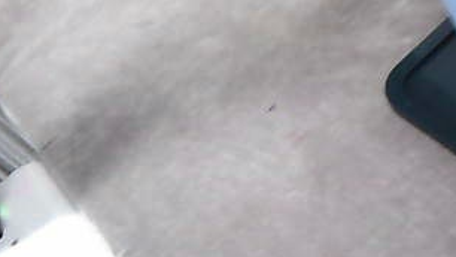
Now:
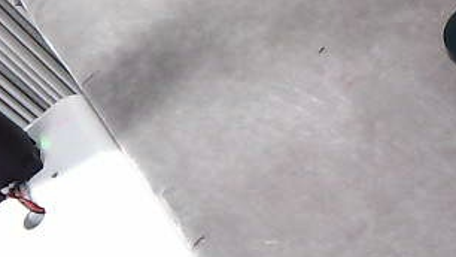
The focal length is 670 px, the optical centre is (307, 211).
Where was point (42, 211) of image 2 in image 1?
out of view
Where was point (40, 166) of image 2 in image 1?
[0, 235]
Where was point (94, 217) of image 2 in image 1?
out of view
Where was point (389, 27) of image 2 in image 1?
[335, 84]
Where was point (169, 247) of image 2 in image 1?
out of view
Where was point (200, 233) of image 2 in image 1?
out of view
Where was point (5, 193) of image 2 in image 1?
out of view
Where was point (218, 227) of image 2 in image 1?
out of view
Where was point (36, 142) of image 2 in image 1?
out of view
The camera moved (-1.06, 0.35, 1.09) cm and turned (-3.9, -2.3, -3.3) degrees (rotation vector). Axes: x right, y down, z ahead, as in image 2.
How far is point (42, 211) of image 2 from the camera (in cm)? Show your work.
Match in image 1: out of view, so can't triangulate
Depth by eye ≈ 49.1 cm
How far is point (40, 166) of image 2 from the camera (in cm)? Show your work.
Match in image 1: (0, 235)
Lens distortion: small
With the camera's turn undone = (0, 235) rotated by (3.9, 2.3, 3.3) degrees = (32, 173)
Disparity in x = 32 − 40 = -8 px, too small to triangulate
Depth by eye ≈ 52.1 cm
